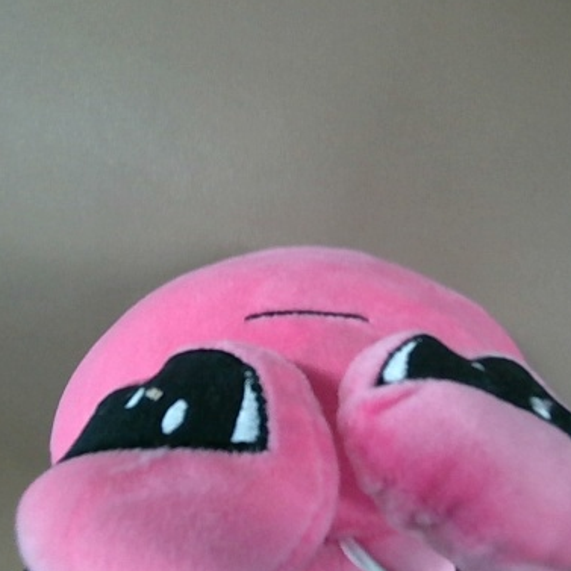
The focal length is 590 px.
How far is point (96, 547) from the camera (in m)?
0.093
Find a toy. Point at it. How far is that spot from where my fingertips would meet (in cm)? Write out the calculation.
Where the fingertips would meet: pixel (290, 527), depth ≈ 16.4 cm
Toy: pixel (300, 418), depth ≈ 11.0 cm
Ahead = object depth - fingertip depth = 11.0 - 16.4 = -5.4 cm
Right of the fingertips ≈ 0.5 cm
Down from the fingertips ≈ -4.0 cm
Total distance = √(ahead² + right² + down²) = √((-5.4)² + 0.5² + (-4.0)²) = 6.7 cm
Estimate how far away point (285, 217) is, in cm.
29.2
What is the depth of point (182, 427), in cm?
10.6
